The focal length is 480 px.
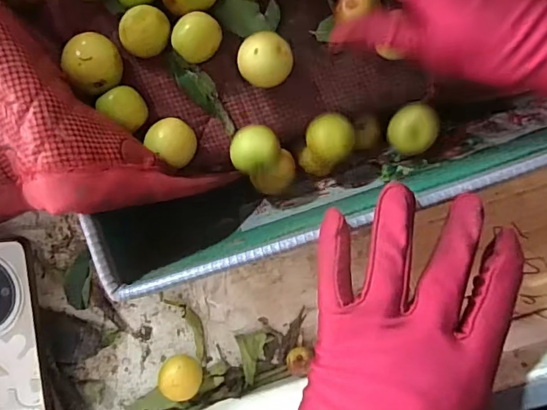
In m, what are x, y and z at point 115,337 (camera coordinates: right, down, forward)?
(-0.125, 0.103, 0.371)

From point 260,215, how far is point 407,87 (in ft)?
0.48

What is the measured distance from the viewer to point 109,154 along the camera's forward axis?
281 mm

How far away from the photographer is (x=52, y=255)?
0.36 metres

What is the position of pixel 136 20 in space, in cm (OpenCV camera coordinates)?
(-9.3, -12.6, 31.1)

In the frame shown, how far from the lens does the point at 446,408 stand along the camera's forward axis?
9.07 inches

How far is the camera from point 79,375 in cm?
37.2

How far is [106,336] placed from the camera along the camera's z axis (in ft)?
1.21

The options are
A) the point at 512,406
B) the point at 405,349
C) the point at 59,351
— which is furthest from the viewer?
the point at 59,351

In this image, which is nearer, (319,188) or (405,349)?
(405,349)

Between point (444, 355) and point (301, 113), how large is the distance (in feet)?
0.64

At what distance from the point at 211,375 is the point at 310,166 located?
17.8 cm

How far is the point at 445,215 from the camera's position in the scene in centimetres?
27.2

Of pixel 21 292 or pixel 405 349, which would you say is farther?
pixel 21 292

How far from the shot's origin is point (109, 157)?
0.922 feet

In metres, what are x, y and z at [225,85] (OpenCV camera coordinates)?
(-0.036, -0.089, 0.348)

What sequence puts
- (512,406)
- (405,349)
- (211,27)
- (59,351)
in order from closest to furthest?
1. (405,349)
2. (512,406)
3. (211,27)
4. (59,351)

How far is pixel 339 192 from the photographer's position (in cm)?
36.6

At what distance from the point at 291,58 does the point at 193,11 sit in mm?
77

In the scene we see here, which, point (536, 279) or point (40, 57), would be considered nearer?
point (40, 57)

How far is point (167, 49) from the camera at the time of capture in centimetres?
33.3

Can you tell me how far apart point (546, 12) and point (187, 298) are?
0.964ft

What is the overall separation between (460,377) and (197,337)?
7.82 inches
